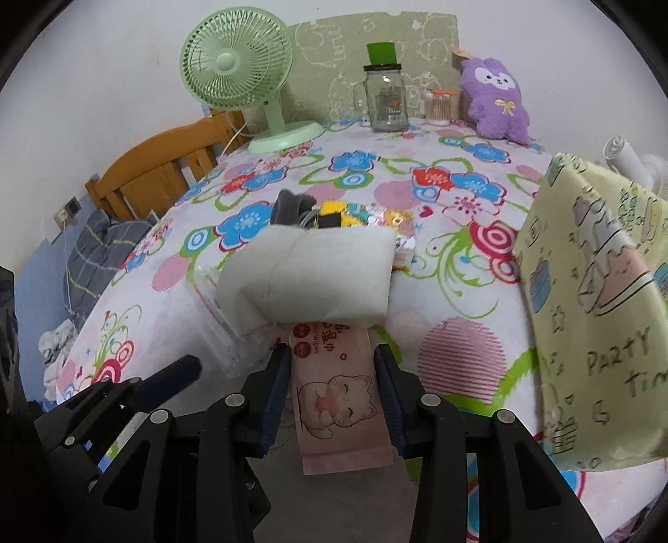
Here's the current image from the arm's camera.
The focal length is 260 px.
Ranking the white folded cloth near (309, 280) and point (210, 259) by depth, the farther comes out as point (210, 259).
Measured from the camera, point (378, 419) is 10.1 cm away.
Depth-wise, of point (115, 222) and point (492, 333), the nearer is point (492, 333).
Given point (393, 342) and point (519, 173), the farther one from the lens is point (519, 173).
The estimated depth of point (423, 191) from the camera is 25.6 cm.
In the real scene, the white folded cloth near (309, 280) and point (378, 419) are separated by 6.7 cm, point to point.
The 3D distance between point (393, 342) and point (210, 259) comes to 19.9 cm.
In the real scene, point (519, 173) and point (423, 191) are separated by 16.9 cm, point to point.
